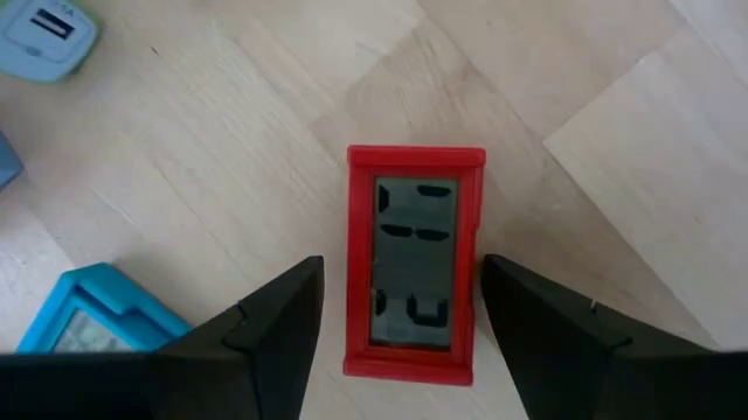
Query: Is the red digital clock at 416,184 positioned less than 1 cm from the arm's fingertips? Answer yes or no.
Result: No.
